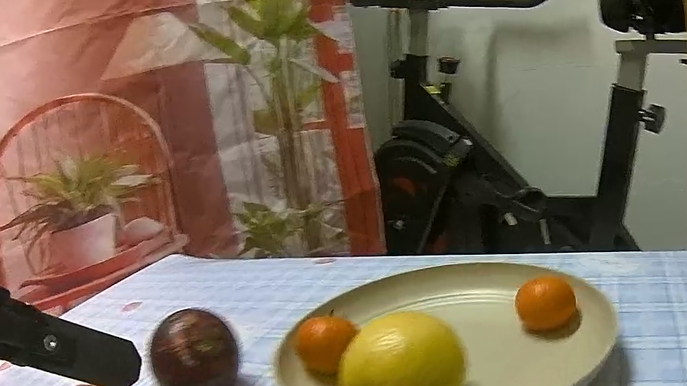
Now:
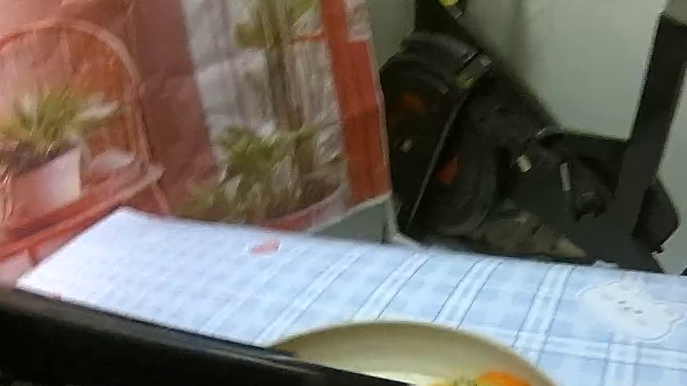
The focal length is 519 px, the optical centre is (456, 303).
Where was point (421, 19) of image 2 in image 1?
[408, 109]
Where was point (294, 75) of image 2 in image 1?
[302, 159]
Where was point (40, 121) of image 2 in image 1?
[79, 182]
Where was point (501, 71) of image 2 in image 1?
[481, 149]
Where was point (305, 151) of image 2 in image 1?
[312, 227]
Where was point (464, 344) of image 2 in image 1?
[504, 270]
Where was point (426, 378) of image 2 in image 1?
[480, 295]
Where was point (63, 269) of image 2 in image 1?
[133, 290]
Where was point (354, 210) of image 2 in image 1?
hidden
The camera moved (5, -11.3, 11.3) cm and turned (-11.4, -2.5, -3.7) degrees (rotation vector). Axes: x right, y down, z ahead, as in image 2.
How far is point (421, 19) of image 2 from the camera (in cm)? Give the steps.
Same point in image 1: (408, 109)
Lens distortion: too large to triangulate
Estimated depth ≈ 104.8 cm
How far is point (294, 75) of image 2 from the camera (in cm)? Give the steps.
Same point in image 1: (302, 159)
Lens distortion: too large to triangulate
Estimated depth ≈ 94.5 cm
